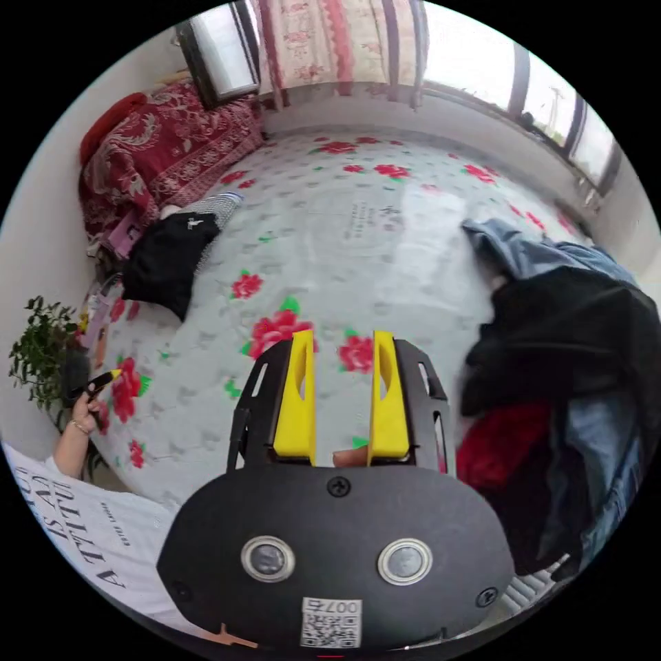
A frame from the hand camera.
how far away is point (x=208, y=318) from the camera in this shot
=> 449 mm
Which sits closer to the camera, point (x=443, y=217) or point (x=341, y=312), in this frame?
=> point (x=341, y=312)
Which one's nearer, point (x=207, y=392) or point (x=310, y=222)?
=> point (x=207, y=392)
